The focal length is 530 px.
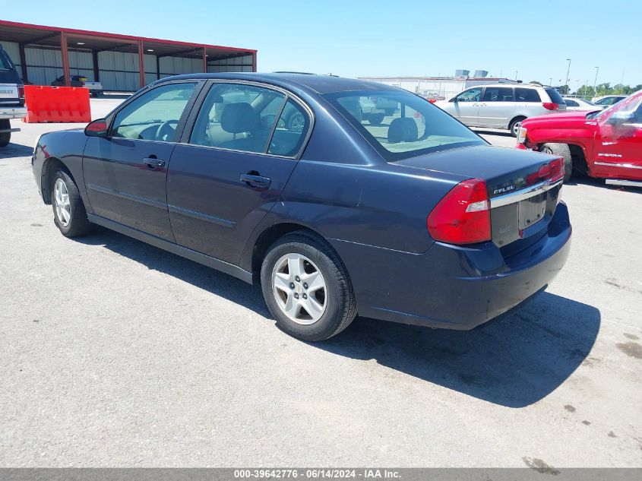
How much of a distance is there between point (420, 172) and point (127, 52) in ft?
170

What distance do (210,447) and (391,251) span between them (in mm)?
1361

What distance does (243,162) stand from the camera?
3582 millimetres

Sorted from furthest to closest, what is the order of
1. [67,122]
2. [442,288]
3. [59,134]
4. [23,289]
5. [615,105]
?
[67,122]
[615,105]
[59,134]
[23,289]
[442,288]

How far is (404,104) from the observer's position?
3.95 m

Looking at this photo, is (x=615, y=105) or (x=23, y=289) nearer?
(x=23, y=289)

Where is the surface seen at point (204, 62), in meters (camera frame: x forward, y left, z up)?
(42.03, 9.22, 14.10)

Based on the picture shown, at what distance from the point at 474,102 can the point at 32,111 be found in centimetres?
1455

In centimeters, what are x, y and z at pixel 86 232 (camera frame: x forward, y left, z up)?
(550, 243, 8)

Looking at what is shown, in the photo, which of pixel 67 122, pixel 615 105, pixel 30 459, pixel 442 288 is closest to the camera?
pixel 30 459

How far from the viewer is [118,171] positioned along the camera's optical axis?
14.9 ft

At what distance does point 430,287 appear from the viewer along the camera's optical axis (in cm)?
285

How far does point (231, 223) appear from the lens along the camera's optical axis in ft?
12.1

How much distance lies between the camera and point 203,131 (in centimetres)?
396

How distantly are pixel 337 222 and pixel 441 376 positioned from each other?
3.62ft

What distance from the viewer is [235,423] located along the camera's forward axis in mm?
2656

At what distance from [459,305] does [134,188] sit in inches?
113

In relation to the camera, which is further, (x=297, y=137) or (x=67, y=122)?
(x=67, y=122)

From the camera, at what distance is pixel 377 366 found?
3248mm

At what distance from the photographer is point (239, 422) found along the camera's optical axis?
8.73 feet

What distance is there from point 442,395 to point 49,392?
215 cm

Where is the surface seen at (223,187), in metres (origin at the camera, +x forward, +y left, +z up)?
(3.67, 0.67, 0.37)

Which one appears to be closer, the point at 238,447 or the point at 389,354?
the point at 238,447
